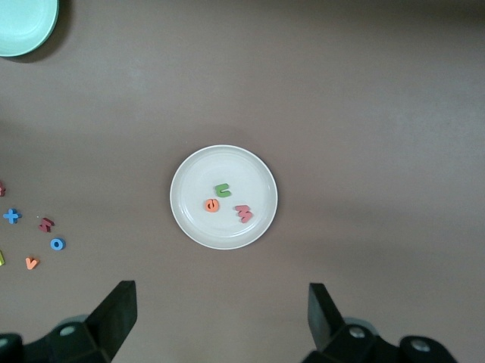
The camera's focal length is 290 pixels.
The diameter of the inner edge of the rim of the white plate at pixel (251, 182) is 0.18 meters.
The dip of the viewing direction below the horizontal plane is 81 deg.
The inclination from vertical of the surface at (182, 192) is 65 deg.
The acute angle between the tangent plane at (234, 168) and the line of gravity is 85 deg.
